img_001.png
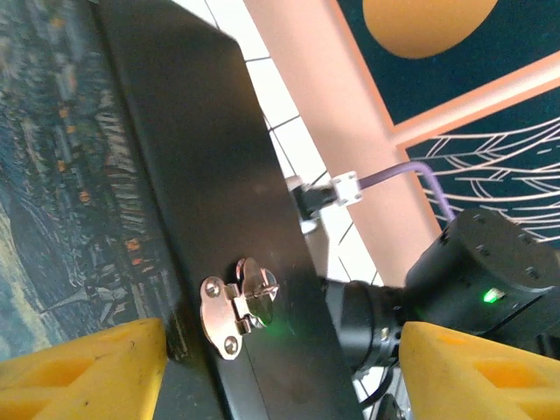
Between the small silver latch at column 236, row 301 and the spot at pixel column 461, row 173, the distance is 21.2 inches.
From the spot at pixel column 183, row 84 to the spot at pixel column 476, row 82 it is 19.7 inches.
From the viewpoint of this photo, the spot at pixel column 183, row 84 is 4.6 inches away.
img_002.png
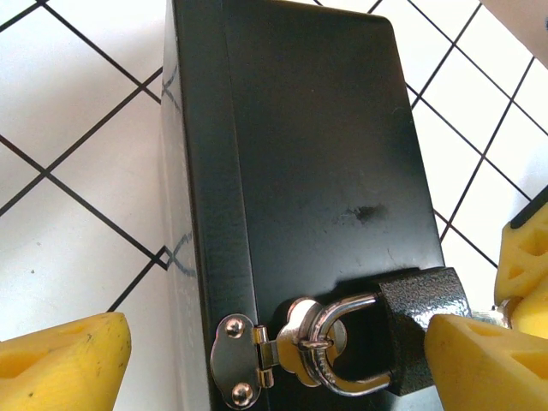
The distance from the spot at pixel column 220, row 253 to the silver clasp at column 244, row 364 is 1.1 inches.
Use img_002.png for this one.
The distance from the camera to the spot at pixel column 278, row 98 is 4.4 inches.
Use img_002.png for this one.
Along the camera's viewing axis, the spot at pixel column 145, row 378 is 9.3 inches out.
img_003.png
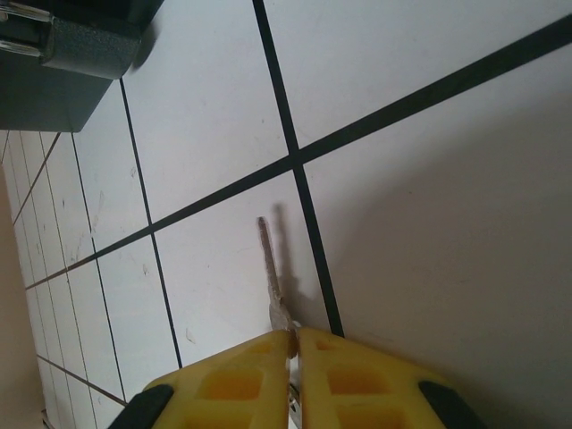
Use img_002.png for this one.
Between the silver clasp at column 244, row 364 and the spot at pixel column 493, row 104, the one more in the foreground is the silver clasp at column 244, row 364.
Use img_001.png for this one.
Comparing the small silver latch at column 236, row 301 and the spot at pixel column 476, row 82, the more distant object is the spot at pixel column 476, row 82.
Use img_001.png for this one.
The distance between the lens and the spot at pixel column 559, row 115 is 18.0 inches.
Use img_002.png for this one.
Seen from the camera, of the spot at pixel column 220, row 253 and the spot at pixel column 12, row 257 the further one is the spot at pixel column 12, row 257.
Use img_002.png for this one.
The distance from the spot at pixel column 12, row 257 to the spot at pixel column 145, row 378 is 4.8 inches.
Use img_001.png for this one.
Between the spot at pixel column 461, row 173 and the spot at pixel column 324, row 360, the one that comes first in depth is the spot at pixel column 324, row 360.
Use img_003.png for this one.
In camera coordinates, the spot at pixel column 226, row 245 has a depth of 4.8 inches.
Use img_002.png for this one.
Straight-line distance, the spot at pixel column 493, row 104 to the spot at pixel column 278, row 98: 15.8 inches.
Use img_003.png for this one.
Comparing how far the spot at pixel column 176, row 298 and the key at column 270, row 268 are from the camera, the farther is the spot at pixel column 176, row 298.
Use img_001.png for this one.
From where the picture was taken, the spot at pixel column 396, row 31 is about 19.7 inches away.
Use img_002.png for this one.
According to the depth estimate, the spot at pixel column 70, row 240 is 9.4 inches from the camera.
